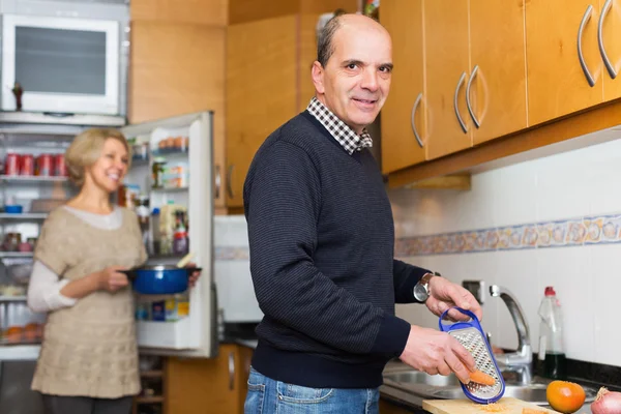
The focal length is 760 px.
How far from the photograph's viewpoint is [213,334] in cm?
325

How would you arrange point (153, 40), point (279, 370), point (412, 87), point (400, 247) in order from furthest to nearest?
point (153, 40)
point (400, 247)
point (412, 87)
point (279, 370)

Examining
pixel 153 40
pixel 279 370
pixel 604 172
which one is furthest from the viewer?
pixel 153 40

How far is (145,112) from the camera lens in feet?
12.5

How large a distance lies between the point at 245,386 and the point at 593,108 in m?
2.20

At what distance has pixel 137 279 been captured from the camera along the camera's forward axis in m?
2.72

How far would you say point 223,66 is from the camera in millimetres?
3936

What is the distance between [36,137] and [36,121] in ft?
0.58

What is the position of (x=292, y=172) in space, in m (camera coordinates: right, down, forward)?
(-0.03, -0.06, 1.31)

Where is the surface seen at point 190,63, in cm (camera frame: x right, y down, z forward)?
(-61, -74, 390)

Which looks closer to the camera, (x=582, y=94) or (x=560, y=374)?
(x=582, y=94)

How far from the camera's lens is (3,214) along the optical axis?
3682mm

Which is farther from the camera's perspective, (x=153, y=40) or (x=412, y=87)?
(x=153, y=40)

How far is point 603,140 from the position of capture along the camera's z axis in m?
1.78

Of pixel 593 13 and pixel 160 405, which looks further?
pixel 160 405

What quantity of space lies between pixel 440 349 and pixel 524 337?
895mm

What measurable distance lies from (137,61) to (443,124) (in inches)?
84.4

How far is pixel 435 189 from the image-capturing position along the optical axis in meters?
2.84

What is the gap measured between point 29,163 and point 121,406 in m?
1.67

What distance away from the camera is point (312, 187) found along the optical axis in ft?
4.35

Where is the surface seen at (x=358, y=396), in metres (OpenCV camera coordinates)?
(0.09, 0.35, 1.39)

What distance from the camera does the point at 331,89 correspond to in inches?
57.4

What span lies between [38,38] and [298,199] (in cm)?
295
